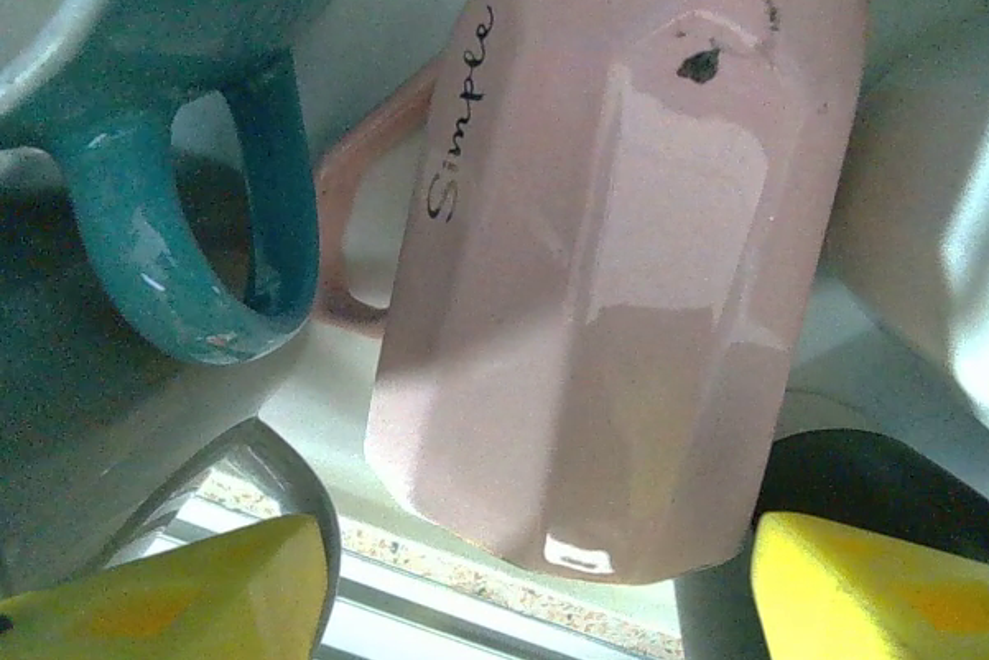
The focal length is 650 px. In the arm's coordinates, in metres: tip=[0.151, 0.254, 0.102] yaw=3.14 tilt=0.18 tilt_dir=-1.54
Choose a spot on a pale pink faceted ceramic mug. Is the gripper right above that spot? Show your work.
Pale pink faceted ceramic mug: at (649, 71)
Going straight down, the gripper lands at: (538, 342)
Offset right in the image: about 0.015 m
Offset up in the image: about 0.065 m
Image right, in the arm's axes = (cos(yaw), sin(yaw)) = (cos(3.14), sin(3.14)) = (-1.000, 0.002)
Image up, in the arm's axes = (-sin(yaw), cos(yaw)) = (-0.002, -1.000)
Move = offset right * image right + offset up * image up = 0.015 * (-1.000, 0.002) + 0.065 * (-0.002, -1.000) = (-0.015, -0.065) m
Goal = tip + move = (0.151, 0.254) + (-0.015, -0.065) = (0.136, 0.189) m
Length of the move = sqrt((-0.015)^2 + (-0.065)^2) = 0.067 m
Lined up (within 0.02 m)? 0.067 >= 0.02, so no
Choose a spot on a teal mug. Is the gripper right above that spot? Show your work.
Teal mug: at (140, 9)
Going straight down, the gripper lands at: (538, 342)
Offset right in the image: about -0.042 m
Offset up in the image: about 0.072 m
Image right, in the arm's axes = (cos(yaw), sin(yaw)) = (cos(3.14), sin(3.14)) = (-1.000, 0.002)
Image up, in the arm's axes = (-sin(yaw), cos(yaw)) = (-0.002, -1.000)
Move = offset right * image right + offset up * image up = -0.042 * (-1.000, 0.002) + 0.072 * (-0.002, -1.000) = (0.042, -0.072) m
Goal = tip + move = (0.151, 0.254) + (0.042, -0.072) = (0.193, 0.182) m
Length of the move = sqrt(0.042^2 + (-0.072)^2) = 0.083 m
Lined up (within 0.02 m)? 0.083 >= 0.02, so no
